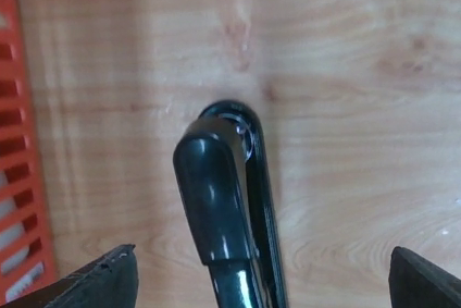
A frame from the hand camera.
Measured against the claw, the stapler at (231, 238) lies left.
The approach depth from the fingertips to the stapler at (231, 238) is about 3.8 centimetres.
